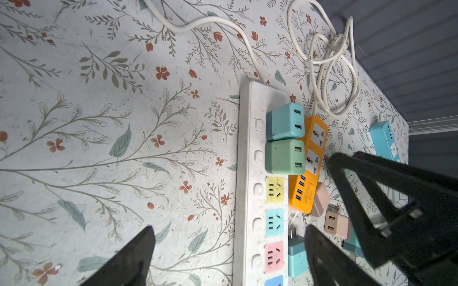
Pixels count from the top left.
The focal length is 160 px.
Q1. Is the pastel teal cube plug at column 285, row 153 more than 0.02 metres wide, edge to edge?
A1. Yep

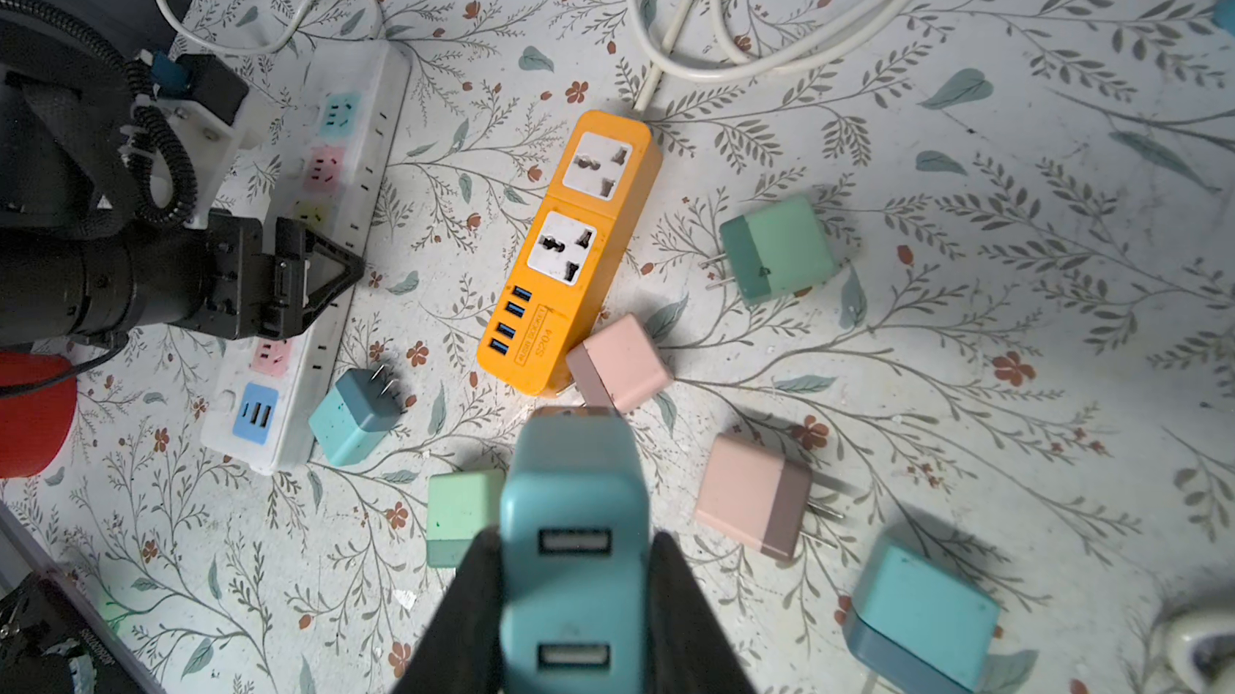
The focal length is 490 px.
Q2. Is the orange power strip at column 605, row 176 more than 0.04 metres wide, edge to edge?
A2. Yep

